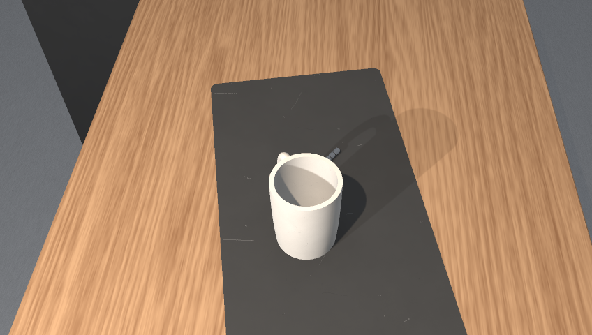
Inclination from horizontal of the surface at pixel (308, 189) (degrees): 88
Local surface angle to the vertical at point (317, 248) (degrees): 4
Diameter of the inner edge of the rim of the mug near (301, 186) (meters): 0.06
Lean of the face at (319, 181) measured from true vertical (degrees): 1
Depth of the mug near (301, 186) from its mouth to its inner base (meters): 0.09
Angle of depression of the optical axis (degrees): 50
